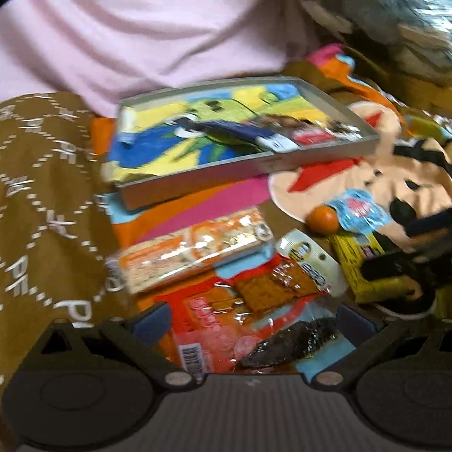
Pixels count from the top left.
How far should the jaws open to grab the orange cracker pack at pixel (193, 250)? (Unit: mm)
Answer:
36 mm
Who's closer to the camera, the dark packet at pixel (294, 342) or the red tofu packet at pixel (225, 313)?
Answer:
The dark packet
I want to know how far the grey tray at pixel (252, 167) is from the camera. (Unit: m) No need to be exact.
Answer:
0.27 m
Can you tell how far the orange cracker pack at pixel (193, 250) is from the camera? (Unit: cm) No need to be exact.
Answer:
19 cm
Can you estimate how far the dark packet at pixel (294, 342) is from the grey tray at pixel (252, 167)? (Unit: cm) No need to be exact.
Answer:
19 cm
